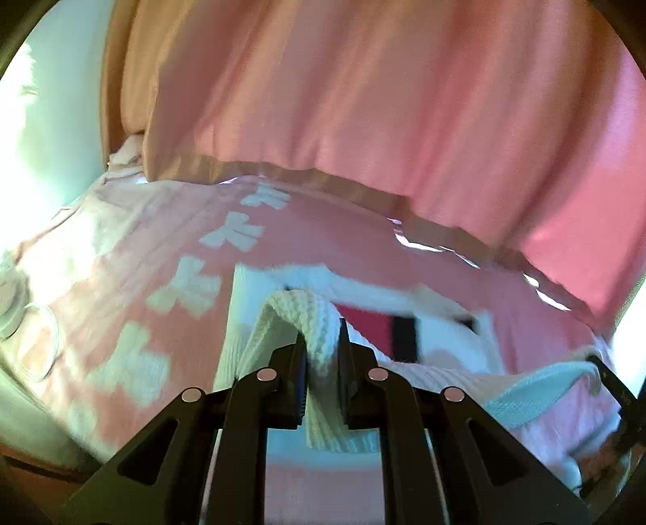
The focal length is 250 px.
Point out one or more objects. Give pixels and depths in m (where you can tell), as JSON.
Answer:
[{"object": "pink blanket", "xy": [133, 250], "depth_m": 0.321}, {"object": "knit sweater", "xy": [440, 384]}]

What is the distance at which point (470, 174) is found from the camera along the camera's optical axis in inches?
17.12

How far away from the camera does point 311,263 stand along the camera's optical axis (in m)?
0.423

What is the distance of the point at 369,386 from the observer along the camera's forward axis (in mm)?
72

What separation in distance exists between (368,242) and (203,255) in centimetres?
32.1

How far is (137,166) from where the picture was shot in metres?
0.400

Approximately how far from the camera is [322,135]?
452 mm

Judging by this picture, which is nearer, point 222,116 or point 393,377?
point 393,377

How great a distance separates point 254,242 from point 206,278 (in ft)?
0.367

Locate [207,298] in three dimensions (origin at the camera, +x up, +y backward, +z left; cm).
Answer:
(-4.5, -31.5, 15.8)

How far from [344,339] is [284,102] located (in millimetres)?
452

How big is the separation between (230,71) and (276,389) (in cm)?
49.8

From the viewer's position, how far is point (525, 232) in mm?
522

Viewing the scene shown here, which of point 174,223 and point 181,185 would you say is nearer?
point 174,223

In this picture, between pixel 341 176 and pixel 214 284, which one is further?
pixel 341 176

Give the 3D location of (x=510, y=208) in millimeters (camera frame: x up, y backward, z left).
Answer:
(134, -456, -441)

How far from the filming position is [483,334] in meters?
0.396

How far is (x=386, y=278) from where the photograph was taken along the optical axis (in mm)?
450
